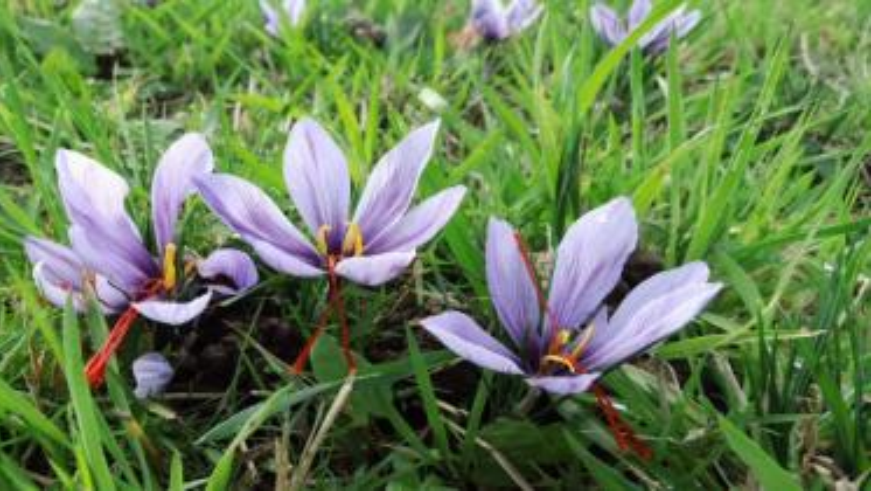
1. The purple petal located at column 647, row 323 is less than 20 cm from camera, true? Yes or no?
no
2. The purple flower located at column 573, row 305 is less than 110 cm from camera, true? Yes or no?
yes
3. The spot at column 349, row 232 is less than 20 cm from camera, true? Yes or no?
no
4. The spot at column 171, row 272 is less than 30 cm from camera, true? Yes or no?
no
